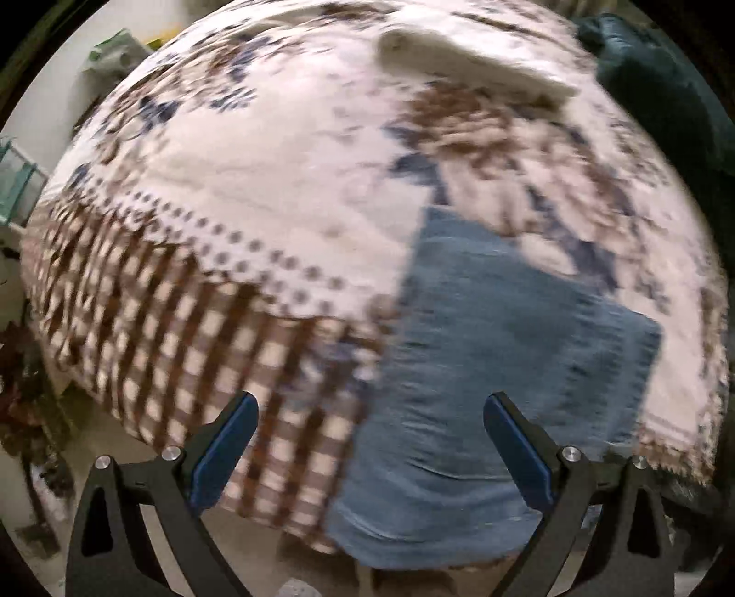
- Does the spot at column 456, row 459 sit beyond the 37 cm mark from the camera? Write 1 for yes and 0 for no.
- 0
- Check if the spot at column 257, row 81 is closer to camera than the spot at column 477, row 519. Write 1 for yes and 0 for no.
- 0
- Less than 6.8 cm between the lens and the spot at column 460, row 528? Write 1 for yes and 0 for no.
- 0
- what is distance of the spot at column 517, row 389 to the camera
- about 18.1 cm
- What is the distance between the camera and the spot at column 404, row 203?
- about 20.4 cm
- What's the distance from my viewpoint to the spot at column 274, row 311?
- about 18.8 cm
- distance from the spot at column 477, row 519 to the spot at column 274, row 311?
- about 21.9 cm
